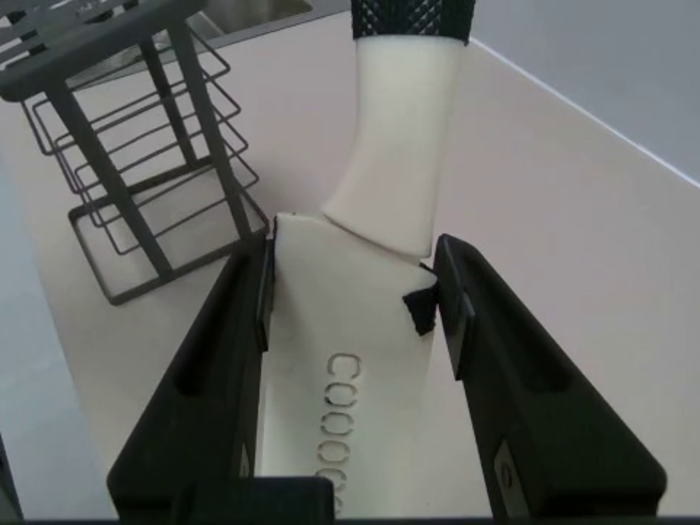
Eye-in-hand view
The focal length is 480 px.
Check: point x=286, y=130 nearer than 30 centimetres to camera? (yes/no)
no
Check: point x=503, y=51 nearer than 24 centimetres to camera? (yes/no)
no
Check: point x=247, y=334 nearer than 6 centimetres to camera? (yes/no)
no
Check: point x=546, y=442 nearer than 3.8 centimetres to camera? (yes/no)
no
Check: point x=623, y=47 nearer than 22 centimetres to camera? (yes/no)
no
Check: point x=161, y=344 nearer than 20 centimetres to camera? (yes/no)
no
